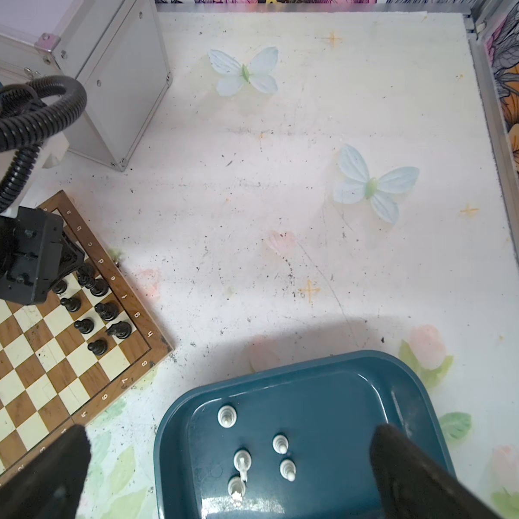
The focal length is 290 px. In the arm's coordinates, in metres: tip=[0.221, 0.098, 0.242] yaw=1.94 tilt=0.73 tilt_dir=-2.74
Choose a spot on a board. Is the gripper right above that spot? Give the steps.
Board: at (52, 384)
Spot straight below the gripper: (234, 387)
Error right in the image ≈ -0.194 m
Error up in the image ≈ -0.001 m
Image right, in the arm's axes = (cos(yaw), sin(yaw)) = (cos(1.94), sin(1.94)) = (-0.361, 0.933)
Image up, in the arm's axes = (-sin(yaw), cos(yaw)) = (-0.933, -0.361)
Move = error right × image right + error up × image up = -0.194 × (-0.361, 0.933) + (-0.001) × (-0.933, -0.361) = (0.071, -0.181) m
Target = tip + move = (0.221, 0.098) + (0.071, -0.181) = (0.292, -0.083) m
Length of the move = √(0.071² + (-0.181)²) = 0.194 m
Lined up (within 0.02 m)? 0.194 ≥ 0.02, so no
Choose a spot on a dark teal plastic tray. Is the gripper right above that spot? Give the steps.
Dark teal plastic tray: at (326, 401)
Spot straight below the gripper: (234, 387)
Error right in the image ≈ 0.098 m
Error up in the image ≈ -0.020 m
Image right, in the arm's axes = (cos(yaw), sin(yaw)) = (cos(1.94), sin(1.94)) = (-0.361, 0.933)
Image up, in the arm's axes = (-sin(yaw), cos(yaw)) = (-0.933, -0.361)
Move = error right × image right + error up × image up = 0.098 × (-0.361, 0.933) + (-0.020) × (-0.933, -0.361) = (-0.017, 0.099) m
Target = tip + move = (0.221, 0.098) + (-0.017, 0.099) = (0.204, 0.197) m
Length of the move = √((-0.017)² + 0.099²) = 0.100 m
Lined up (within 0.02 m)? 0.100 ≥ 0.02, so no
